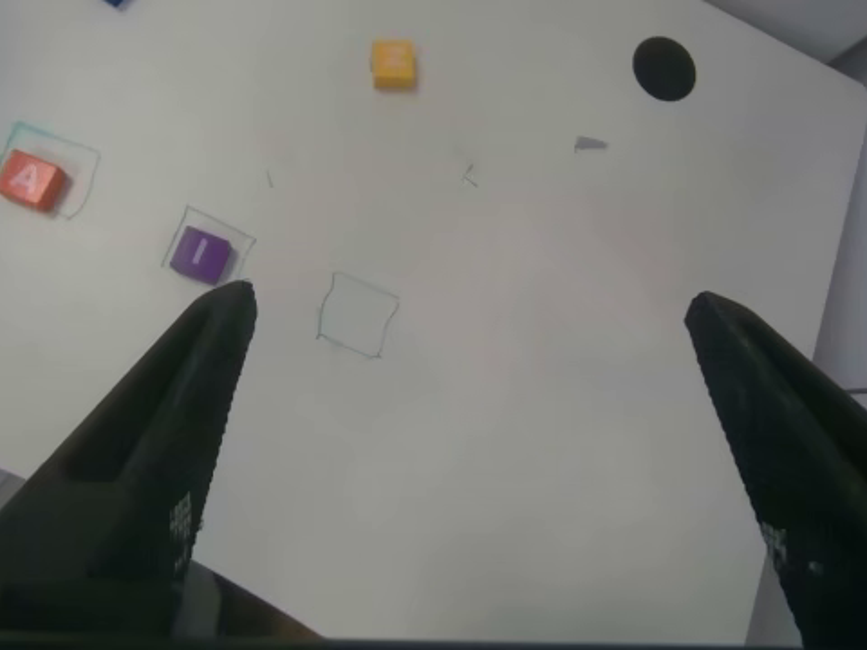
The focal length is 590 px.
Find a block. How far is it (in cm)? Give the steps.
Location: (29, 179)
Edge pixels: (21, 202), (39, 159)
Size in the image = sqrt((39 - 21)**2 + (202 - 159)**2) = 47 px
Actual size ~ 3.0 cm
Distance from the camera = focal length * actual size / size in the image = 590 * 3.0 / 47 = 37.7 cm
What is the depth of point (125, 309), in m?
0.39
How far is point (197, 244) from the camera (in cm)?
38.7
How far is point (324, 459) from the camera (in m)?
0.40
